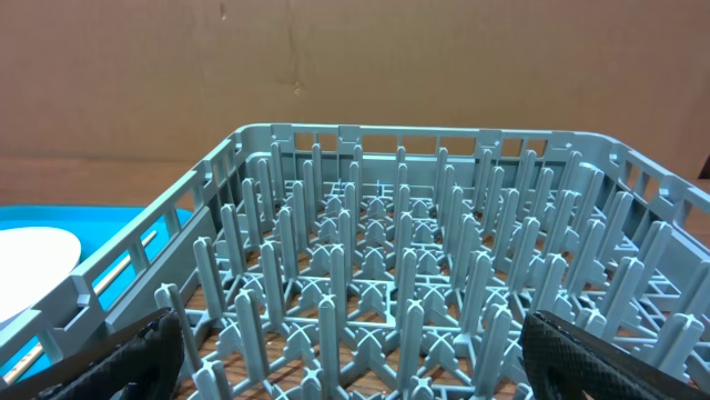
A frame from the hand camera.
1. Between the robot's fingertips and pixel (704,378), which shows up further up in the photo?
The robot's fingertips.
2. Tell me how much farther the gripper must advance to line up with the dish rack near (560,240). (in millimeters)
252 mm.
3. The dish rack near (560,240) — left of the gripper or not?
no
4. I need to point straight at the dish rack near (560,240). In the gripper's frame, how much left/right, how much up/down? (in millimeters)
216 mm to the right; 124 mm down.
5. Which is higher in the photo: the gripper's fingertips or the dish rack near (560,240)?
The dish rack near (560,240).
